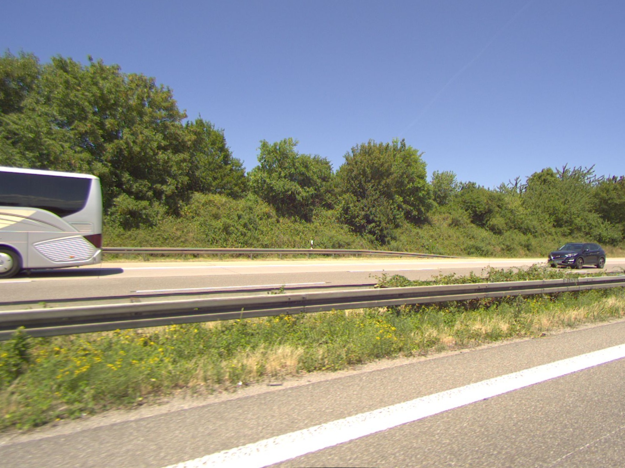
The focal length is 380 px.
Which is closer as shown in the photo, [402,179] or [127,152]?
[127,152]

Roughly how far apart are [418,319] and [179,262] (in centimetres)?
1576

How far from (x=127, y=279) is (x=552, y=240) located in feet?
160

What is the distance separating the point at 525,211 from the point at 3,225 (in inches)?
2085

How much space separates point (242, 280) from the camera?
43.3ft

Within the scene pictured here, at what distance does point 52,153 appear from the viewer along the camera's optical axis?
2362cm

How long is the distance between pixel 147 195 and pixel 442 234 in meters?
29.7

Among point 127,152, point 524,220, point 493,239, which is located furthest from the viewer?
point 524,220

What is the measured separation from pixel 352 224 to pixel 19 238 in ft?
78.9

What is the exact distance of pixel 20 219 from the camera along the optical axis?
1325 cm

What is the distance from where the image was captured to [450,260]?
25485 millimetres

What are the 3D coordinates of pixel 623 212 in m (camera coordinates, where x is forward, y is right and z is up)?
(55.59, 47.52, 3.21)

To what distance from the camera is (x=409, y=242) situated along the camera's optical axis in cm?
3490

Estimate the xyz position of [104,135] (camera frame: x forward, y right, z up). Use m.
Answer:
(28.72, -14.79, 6.79)

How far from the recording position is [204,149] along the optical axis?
102 ft

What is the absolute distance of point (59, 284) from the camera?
11805mm

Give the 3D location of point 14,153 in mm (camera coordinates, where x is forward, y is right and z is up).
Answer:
(23608, -17197, 4462)

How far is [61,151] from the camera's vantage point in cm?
2510

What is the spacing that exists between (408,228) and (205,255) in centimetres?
1973

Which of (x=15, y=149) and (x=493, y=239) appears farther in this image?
(x=493, y=239)

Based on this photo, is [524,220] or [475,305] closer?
[475,305]

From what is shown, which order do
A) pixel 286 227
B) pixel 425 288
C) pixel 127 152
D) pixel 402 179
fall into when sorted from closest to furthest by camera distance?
pixel 425 288, pixel 127 152, pixel 286 227, pixel 402 179

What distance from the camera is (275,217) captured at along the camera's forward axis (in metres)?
31.0
